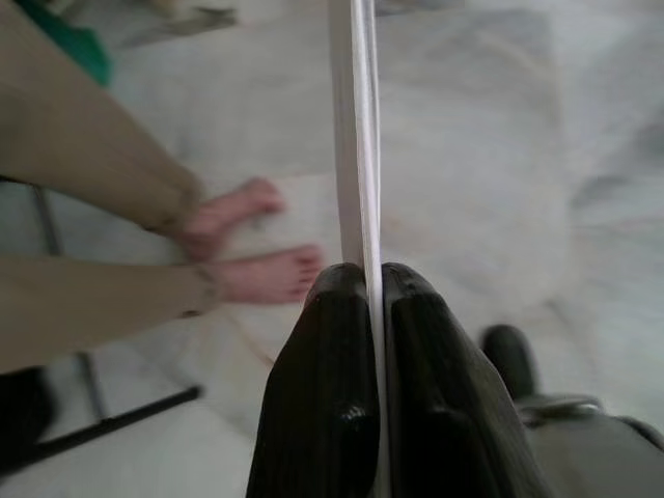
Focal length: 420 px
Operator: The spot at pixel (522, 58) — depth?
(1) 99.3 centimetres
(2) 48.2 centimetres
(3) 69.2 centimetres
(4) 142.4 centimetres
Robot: (3)
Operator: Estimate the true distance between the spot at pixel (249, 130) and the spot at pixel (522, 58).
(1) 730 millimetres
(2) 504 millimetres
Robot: (2)
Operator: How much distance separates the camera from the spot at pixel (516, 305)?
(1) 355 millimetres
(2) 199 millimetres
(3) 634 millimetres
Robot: (3)
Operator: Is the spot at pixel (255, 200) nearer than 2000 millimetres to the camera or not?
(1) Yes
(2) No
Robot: (1)
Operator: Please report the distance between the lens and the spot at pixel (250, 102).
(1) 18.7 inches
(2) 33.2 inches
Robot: (2)
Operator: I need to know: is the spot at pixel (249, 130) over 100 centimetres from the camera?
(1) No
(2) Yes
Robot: (1)
